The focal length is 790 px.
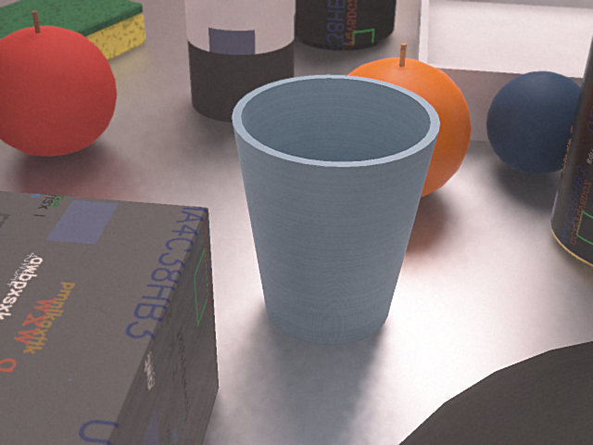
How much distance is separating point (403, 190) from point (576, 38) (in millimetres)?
358

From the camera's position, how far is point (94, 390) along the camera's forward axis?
0.167 meters

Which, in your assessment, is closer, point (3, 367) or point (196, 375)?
point (3, 367)

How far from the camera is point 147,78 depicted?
489mm

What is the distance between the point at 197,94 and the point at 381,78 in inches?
5.41

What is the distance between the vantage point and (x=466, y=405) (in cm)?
24.4

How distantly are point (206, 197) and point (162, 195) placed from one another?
0.021 meters

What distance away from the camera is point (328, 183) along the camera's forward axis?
23.9 centimetres

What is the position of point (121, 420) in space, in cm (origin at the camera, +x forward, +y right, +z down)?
(16.1, -3.6, 4.1)

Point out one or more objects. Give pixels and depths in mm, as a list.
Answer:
- ball [533,121]: 363 mm

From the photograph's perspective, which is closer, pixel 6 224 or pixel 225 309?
pixel 6 224

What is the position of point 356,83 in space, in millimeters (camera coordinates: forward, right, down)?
(289, 22, -51)

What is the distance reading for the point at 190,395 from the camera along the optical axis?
0.737ft

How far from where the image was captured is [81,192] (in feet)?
1.230

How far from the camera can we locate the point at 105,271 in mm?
202

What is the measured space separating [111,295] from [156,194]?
0.185 metres

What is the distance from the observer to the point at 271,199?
0.253m
